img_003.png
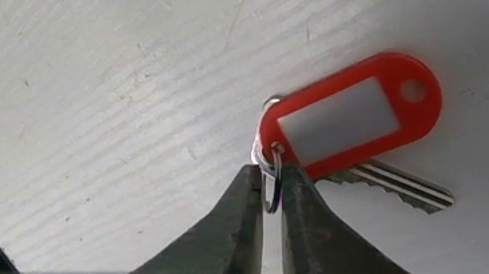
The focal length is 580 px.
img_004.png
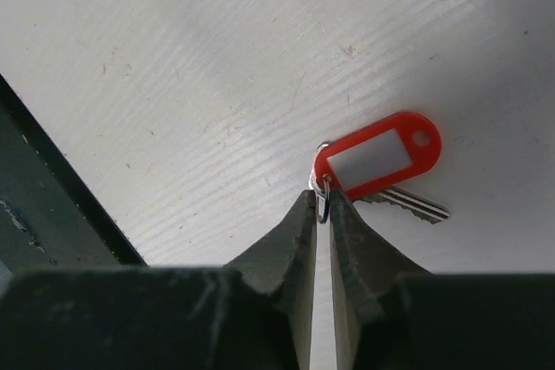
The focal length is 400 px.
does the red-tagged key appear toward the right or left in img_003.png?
right

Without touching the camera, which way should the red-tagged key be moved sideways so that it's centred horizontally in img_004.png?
left

